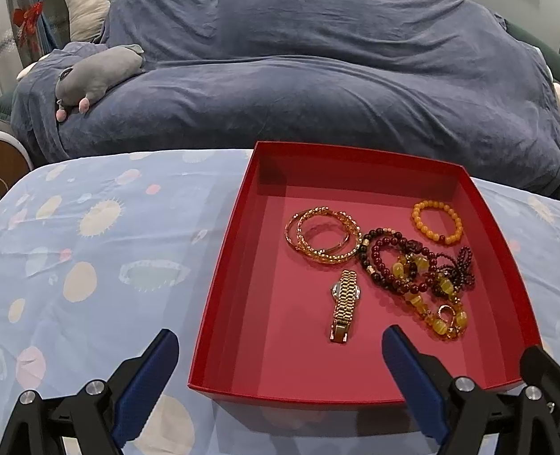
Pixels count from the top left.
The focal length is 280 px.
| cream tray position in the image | not in view |
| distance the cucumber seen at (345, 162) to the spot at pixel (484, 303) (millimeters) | no cucumber in this image |
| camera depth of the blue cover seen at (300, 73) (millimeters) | 756 |
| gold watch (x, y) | (345, 307) |
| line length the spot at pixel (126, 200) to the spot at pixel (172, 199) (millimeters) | 68 |
